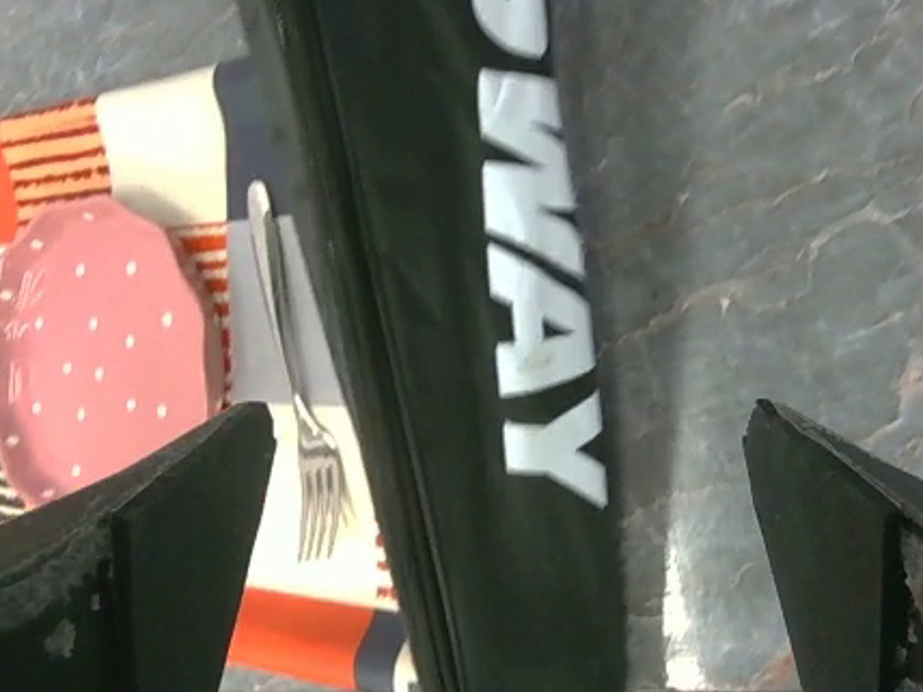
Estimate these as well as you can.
lateral offset of the bag at (462, 218) from the gripper fingers?

Left: 0.015 meters.

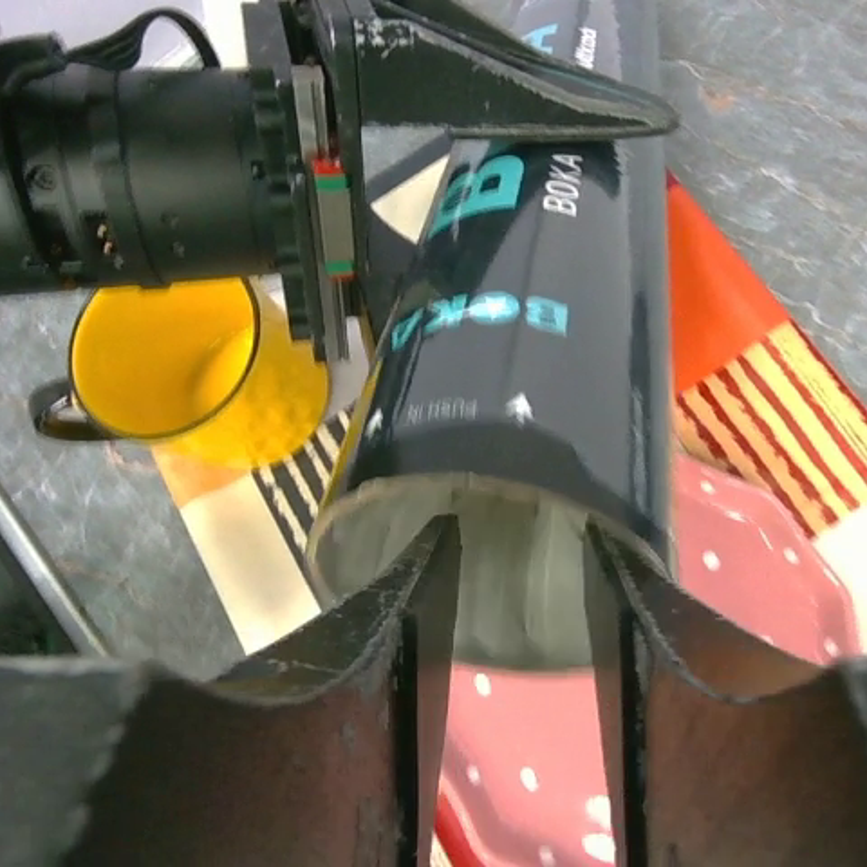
lateral offset of the dark tube at (508, 307) from the gripper fingers?

Left: 0.002 meters.

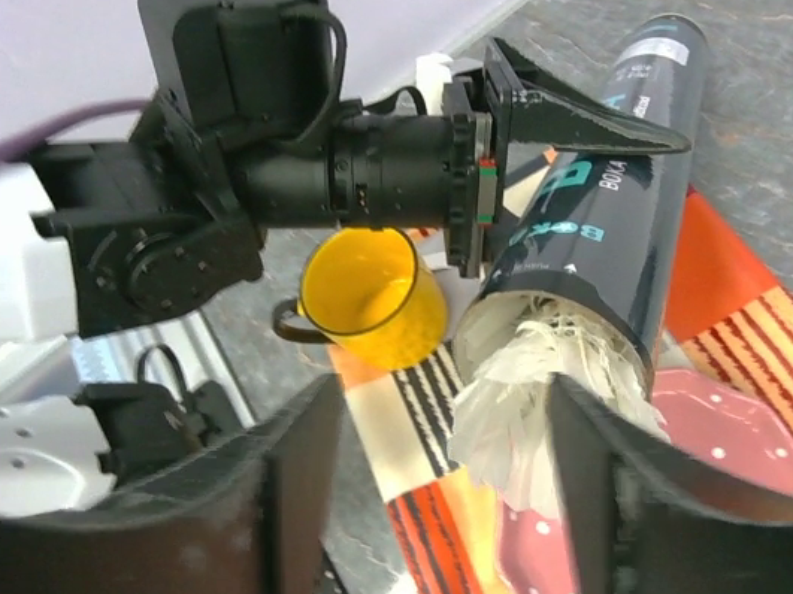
lateral offset of the long dark glossy cylindrical tube at (613, 202) from the gripper fingers?

Right: 0.065 meters.

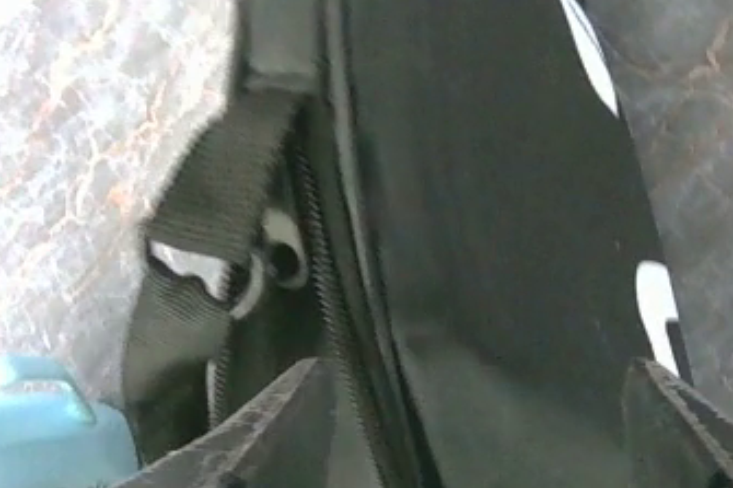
lateral offset of the light blue cup at (18, 436) from the gripper fingers?

Left: 0.213 meters.

